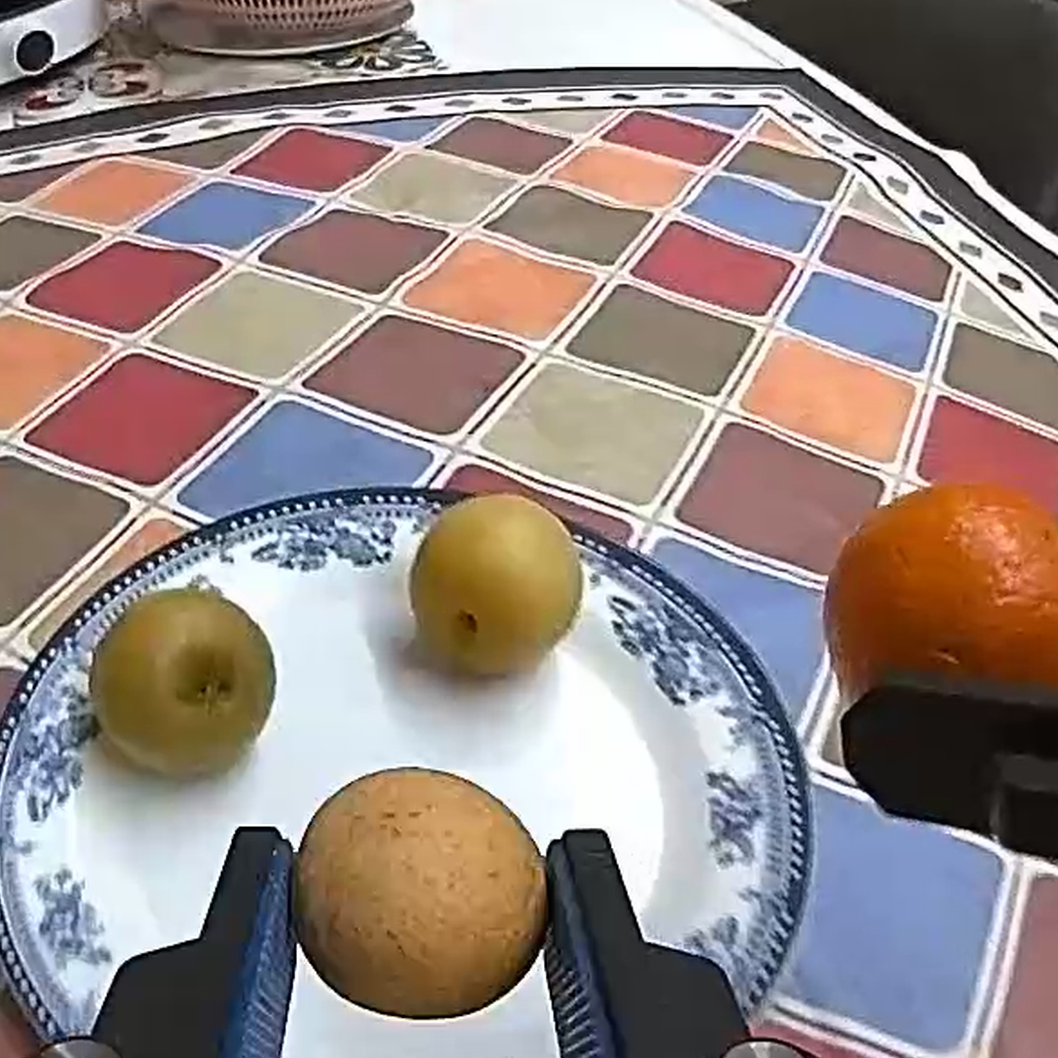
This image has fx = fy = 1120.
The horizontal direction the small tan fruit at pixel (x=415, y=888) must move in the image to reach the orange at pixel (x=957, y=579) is right.
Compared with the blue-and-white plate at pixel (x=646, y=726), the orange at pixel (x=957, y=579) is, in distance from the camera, closer.
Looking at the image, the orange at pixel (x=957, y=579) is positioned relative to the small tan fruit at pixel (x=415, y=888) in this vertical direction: up.
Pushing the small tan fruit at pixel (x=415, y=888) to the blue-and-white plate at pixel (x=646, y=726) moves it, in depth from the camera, farther
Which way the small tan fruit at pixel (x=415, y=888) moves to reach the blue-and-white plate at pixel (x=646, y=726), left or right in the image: right.
